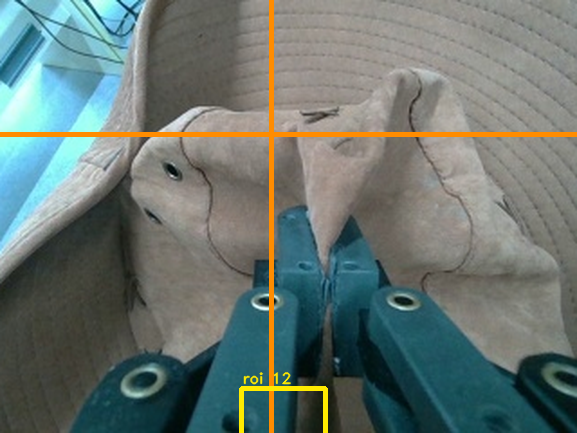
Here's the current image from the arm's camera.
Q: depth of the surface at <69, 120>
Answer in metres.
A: 1.59
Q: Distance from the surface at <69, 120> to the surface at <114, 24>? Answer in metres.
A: 0.47
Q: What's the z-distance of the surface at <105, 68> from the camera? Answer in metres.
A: 1.61
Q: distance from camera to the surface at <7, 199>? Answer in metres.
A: 1.50
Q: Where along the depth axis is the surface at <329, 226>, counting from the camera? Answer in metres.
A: 0.09
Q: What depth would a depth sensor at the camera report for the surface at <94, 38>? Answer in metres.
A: 1.44
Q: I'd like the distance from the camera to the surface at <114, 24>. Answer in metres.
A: 1.67
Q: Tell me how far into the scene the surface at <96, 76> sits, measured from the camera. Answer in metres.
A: 1.66
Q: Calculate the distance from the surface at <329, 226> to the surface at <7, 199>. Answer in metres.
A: 1.81
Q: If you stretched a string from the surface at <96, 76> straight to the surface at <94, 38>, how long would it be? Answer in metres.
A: 0.25
